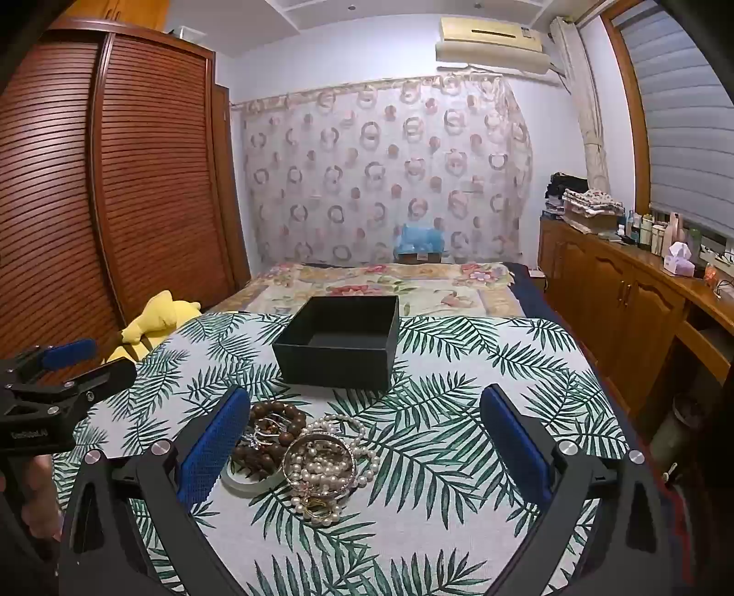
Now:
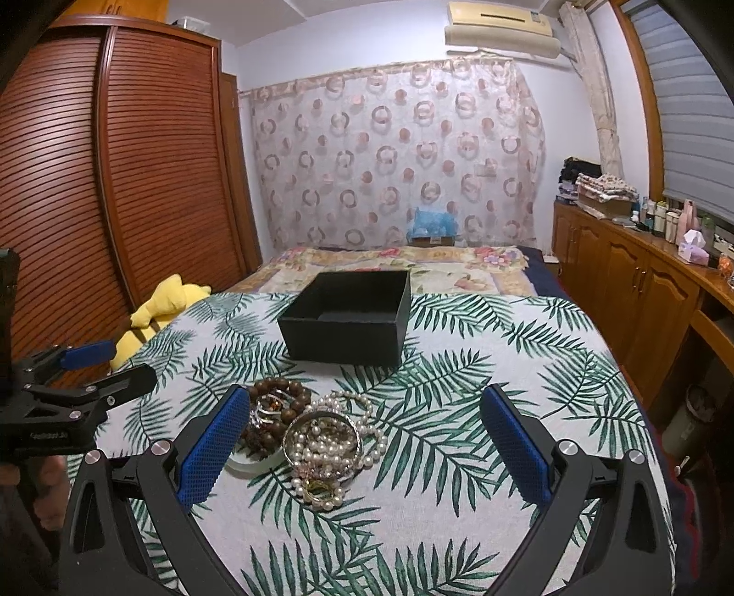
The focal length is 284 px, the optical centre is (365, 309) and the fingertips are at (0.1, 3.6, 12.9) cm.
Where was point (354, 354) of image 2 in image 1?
[346, 378]
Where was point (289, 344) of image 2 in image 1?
[283, 367]
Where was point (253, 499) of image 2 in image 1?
[255, 517]
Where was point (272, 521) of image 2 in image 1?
[274, 537]
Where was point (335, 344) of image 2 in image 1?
[327, 368]
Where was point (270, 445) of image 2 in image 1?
[269, 466]
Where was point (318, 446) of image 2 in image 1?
[315, 466]
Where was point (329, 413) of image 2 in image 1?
[324, 436]
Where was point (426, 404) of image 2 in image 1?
[415, 426]
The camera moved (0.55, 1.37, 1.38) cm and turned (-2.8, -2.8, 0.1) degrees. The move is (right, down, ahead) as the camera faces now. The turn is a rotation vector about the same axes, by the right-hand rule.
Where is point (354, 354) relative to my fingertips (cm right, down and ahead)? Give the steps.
Match in image 1: (346, 378)
Lens distortion: small
Without the rotation = (346, 378) rotated by (2.8, 2.8, -0.1) degrees = (360, 363)
Disparity in y = 363 - 354 = 9 px, too small to triangulate
Estimated depth ≈ 29.0 cm
Right of the camera = (x - centre x) × depth / focal length = (354 - 365) × 29.0 / 284 = -1.1 cm
Down from the camera = (y - centre y) × depth / focal length = (354 - 309) × 29.0 / 284 = 4.6 cm
From the fingertips = (right, down, depth) - fingertips = (-1.1, 4.6, 29.0) - (0.1, 3.6, 12.9) = (-1.2, 1.0, 16.1) cm
Is that point where the fingertips would close? no
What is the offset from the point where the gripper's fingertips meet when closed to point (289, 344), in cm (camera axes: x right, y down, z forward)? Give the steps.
Match in image 1: (283, 367)
Lens distortion: too large to triangulate
Estimated depth ≈ 30.4 cm
Right of the camera ≈ -8.4 cm
Down from the camera ≈ 3.9 cm
From the fingertips = (right, down, depth) - fingertips = (-8.4, 3.9, 30.4) - (0.1, 3.6, 12.9) = (-8.5, 0.3, 17.5) cm
Is that point where the fingertips would close? no
